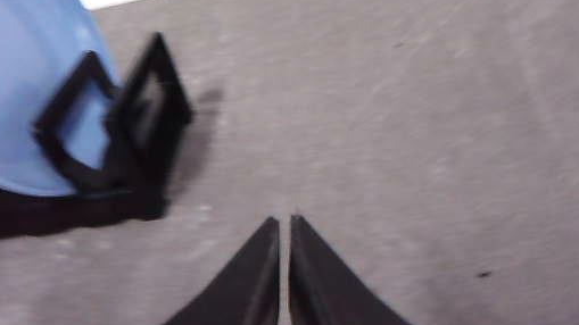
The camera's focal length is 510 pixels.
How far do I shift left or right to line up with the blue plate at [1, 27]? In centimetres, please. 19.3 cm left
